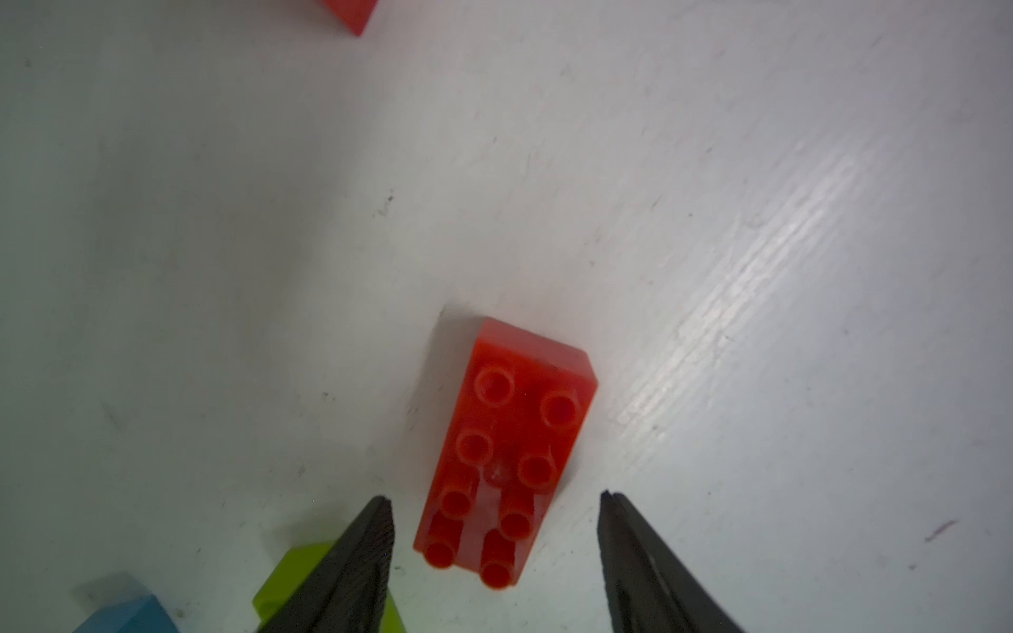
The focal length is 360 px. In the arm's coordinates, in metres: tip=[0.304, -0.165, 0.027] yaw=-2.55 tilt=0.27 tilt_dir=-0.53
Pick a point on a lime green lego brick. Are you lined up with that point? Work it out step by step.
Lime green lego brick: pixel (300, 559)
Where the gripper would land: (501, 512)
Gap right in the picture ≈ -0.071 m
Gap up in the picture ≈ -0.036 m
Picture right, in the arm's axes = (cos(yaw), sin(yaw)) = (cos(-2.55), sin(-2.55)) = (-0.830, -0.558)
Picture up, in the arm's axes = (-sin(yaw), cos(yaw)) = (0.558, -0.830)
Move = gap right × picture right + gap up × picture up = -0.071 × (-0.830, -0.558) + (-0.036) × (0.558, -0.830) = (0.039, 0.069) m
Goal = tip + move = (0.304, -0.165) + (0.039, 0.069) = (0.343, -0.096) m
Distance to move = √(0.039² + 0.069²) = 0.079 m
Lined up (within 0.02 m)? 0.079 ≥ 0.02, so no
